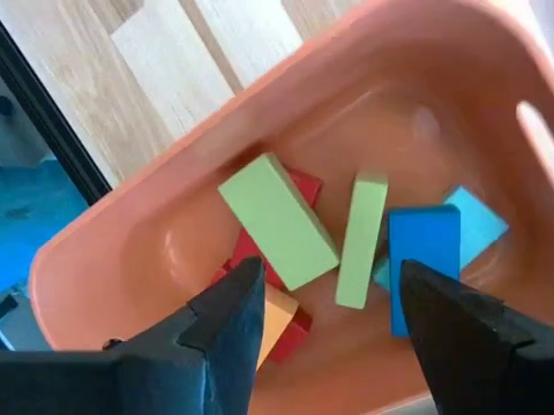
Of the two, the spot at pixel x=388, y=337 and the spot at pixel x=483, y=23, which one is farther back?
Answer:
The spot at pixel x=388, y=337
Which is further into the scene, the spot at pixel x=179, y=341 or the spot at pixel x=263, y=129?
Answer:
The spot at pixel x=263, y=129
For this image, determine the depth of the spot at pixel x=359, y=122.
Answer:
0.180 m
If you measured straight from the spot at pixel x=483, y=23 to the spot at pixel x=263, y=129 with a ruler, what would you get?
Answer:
0.090 m
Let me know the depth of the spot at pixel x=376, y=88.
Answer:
0.173 m
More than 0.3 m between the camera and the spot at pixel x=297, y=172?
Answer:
No
